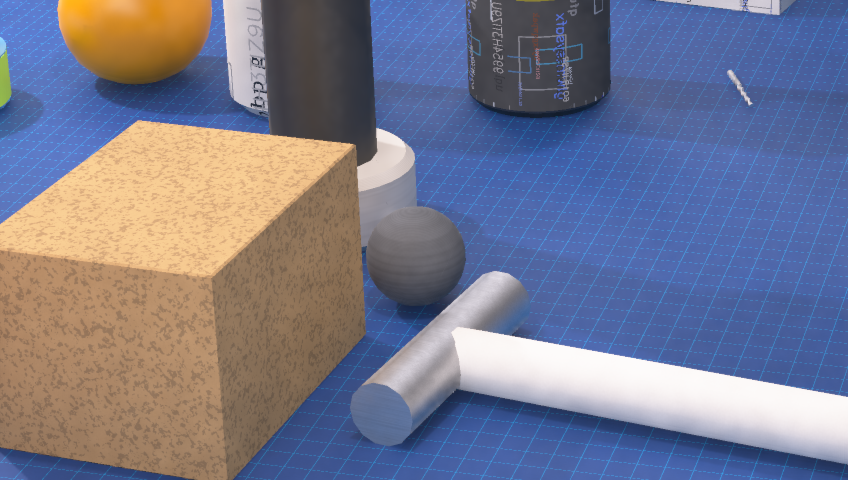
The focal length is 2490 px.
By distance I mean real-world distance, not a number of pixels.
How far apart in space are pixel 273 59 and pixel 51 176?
0.169 m

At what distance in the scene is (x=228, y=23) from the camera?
1279mm

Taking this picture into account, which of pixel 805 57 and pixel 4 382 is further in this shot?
pixel 805 57

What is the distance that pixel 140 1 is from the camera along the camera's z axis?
1295 millimetres

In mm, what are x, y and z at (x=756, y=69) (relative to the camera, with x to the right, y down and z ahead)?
(177, -91, 1325)

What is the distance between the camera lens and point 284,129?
1.120 metres

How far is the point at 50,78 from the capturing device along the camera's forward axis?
135.4 centimetres

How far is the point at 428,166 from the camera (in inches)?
47.93

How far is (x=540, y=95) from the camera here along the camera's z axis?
1.263 meters

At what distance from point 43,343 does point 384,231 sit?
176mm

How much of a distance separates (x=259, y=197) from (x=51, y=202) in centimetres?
8.1

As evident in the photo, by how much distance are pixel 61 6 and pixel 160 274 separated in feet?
1.456

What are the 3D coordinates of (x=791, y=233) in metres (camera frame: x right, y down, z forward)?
(0.166, -0.003, 1.127)

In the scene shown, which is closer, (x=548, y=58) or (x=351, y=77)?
(x=351, y=77)

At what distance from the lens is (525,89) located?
126.2 centimetres

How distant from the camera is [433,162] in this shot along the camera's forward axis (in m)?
1.222

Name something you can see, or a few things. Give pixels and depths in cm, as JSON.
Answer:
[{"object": "hammer", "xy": [583, 383], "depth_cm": 95.9}]

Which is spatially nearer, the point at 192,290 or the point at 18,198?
the point at 192,290
